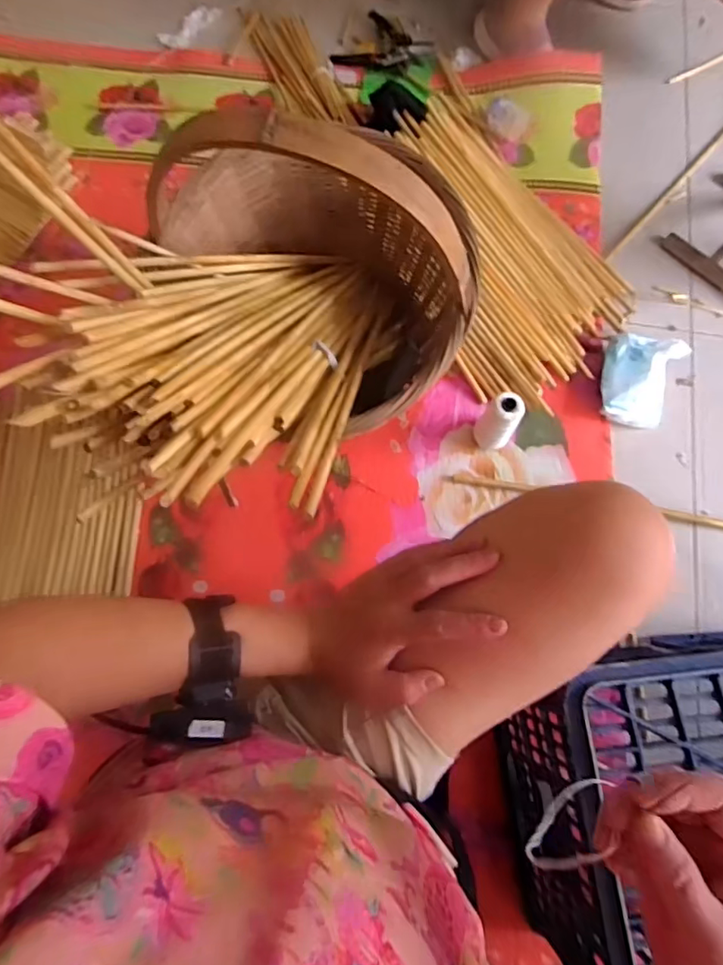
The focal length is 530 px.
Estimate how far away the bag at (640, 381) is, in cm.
85.6
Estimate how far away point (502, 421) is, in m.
0.777
